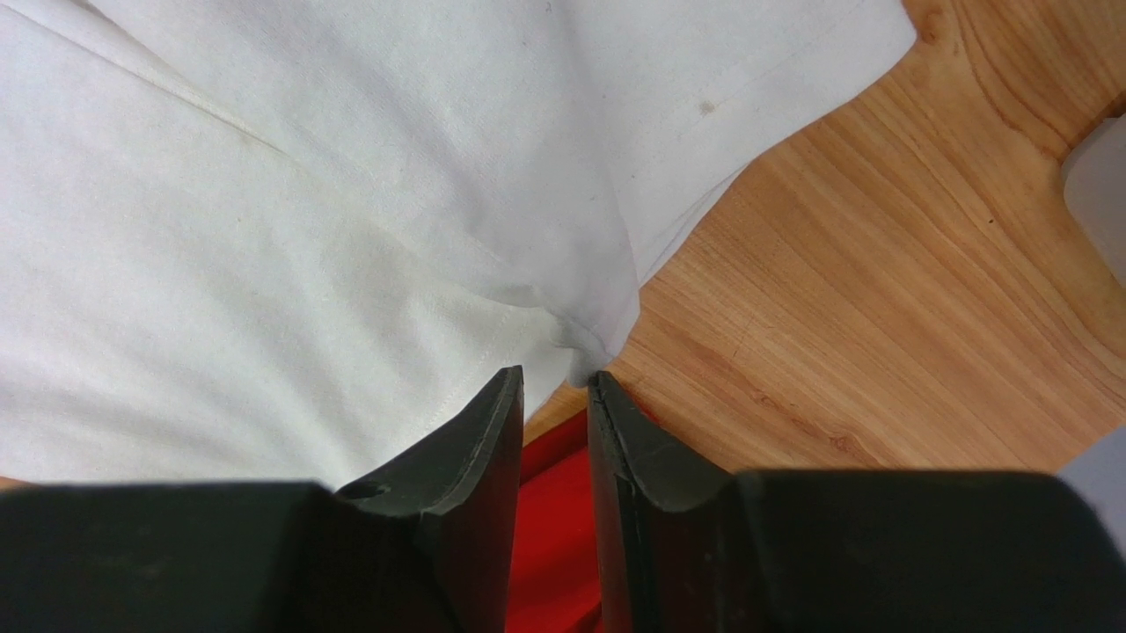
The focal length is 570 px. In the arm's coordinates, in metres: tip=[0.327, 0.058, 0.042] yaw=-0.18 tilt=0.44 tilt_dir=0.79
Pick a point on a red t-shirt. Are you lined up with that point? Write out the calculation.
Red t-shirt: at (556, 528)
Spot straight below the gripper: (535, 338)
Offset right in the picture ≈ 0.006 m
Offset up in the picture ≈ -0.090 m
Picture right, in the arm's axes = (cos(yaw), sin(yaw)) = (cos(-0.18), sin(-0.18)) = (0.984, -0.179)
Picture up, in the arm's axes = (-sin(yaw), cos(yaw)) = (0.179, 0.984)
Move = offset right × picture right + offset up × picture up = 0.006 × (0.984, -0.179) + (-0.090) × (0.179, 0.984) = (-0.010, -0.090) m
Goal = tip + move = (0.327, 0.058) + (-0.010, -0.090) = (0.317, -0.032) m
Distance to move = √((-0.010)² + (-0.090)²) = 0.091 m
Lined up (within 0.02 m)? 0.091 ≥ 0.02, so no
